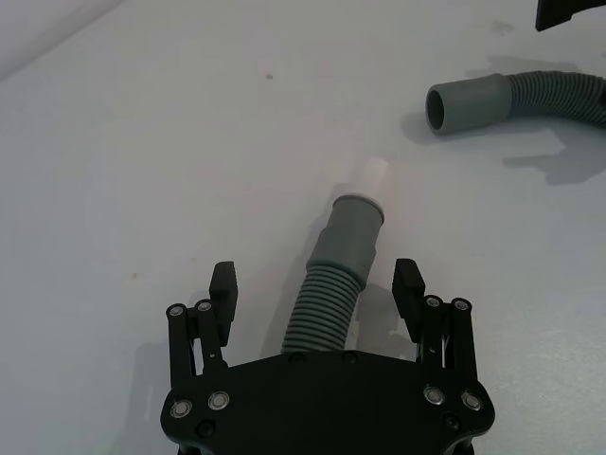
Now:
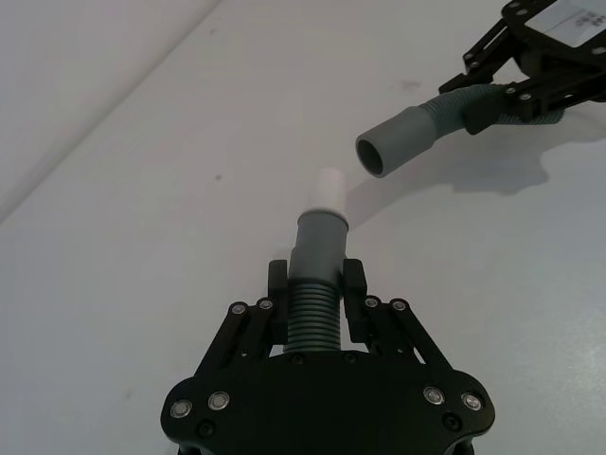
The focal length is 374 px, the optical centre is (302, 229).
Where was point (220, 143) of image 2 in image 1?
[280, 60]
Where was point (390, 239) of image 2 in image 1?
[450, 194]
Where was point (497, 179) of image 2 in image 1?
[577, 158]
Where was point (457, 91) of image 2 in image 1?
moved
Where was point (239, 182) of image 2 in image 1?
[295, 103]
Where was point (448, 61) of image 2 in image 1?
hidden
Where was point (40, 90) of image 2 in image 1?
out of view
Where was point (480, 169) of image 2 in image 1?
[559, 143]
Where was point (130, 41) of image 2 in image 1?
out of view
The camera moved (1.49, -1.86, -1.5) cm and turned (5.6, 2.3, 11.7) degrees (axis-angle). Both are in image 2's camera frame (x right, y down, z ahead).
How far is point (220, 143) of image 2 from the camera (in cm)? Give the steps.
Same point in image 1: (280, 60)
Lens distortion: small
Without the rotation = (280, 60) rotated by (-5.6, -2.3, -11.7) degrees = (237, 110)
Parallax in y = 110 - 143 = -33 px
Pixels from centre = 110 - 229 = -119 px
Depth = (focal length · move down - pixels from centre · move ahead) / parallax = (374 · (-1.86) - (-119) · (-1.5)) / (-33) = (-695.64 - 178.5) / (-33) = -874.14 / (-33) = 26.5 cm
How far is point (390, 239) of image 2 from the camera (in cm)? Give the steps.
Same point in image 1: (450, 194)
Lens distortion: small
Without the rotation = (450, 194) rotated by (-5.6, -2.3, -11.7) degrees = (426, 204)
Parallax in x = 426 - 390 = 36 px
Pixels from centre = 426 - 302 = 124 px
Depth = (focal length · move right - pixels from centre · move ahead) / parallax = (374 · 1.49 - 124 · (-1.5)) / 36 = (557.26 - (-186)) / 36 = 743.26 / 36 = 20.6 cm
